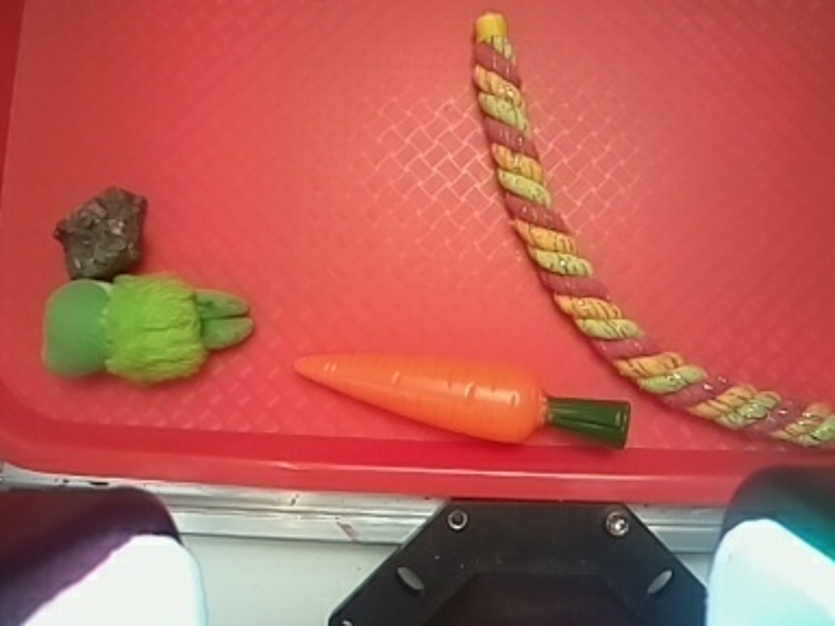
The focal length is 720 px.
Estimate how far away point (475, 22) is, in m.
0.301
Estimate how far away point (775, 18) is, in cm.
29.8
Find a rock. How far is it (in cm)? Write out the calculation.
Pixel: (98, 231)
Edges: (55, 231), (142, 236)
Span in the image = √((142 − 55)² + (236 − 231)²) = 87 px
True span ≈ 3.3 cm
Distance from the camera = focal length × true span ÷ span in the image = 720 × 3.3 ÷ 87 = 27.3 cm
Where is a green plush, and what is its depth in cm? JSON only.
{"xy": [138, 329], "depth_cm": 26.3}
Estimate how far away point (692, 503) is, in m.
0.270
